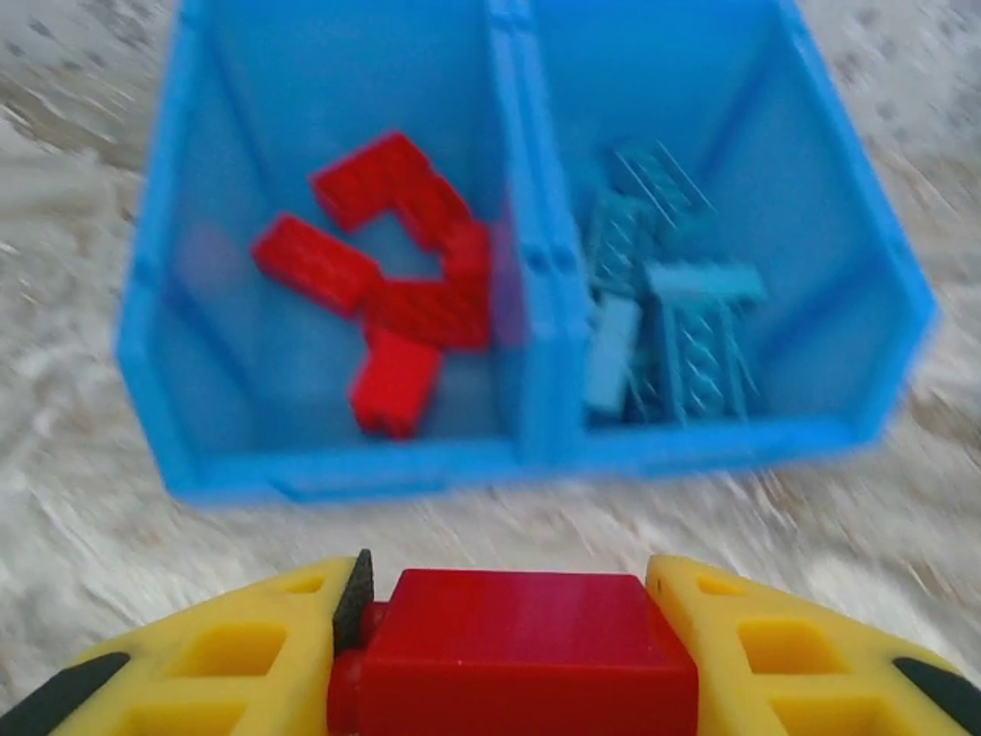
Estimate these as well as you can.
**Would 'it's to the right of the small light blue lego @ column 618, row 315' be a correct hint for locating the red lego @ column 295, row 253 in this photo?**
no

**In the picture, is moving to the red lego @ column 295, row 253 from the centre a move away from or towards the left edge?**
towards

